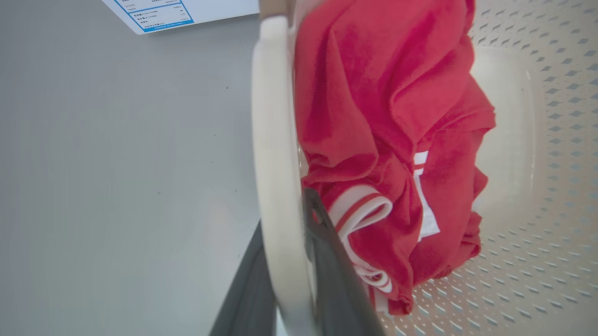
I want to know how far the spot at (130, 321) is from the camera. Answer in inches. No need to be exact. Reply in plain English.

From the lens, the spot at (130, 321) is about 9in away.

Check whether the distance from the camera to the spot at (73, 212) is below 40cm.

Yes.

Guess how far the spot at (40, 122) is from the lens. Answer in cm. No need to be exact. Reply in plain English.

The depth of the spot at (40, 122) is 22cm.

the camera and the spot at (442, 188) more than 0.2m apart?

No.

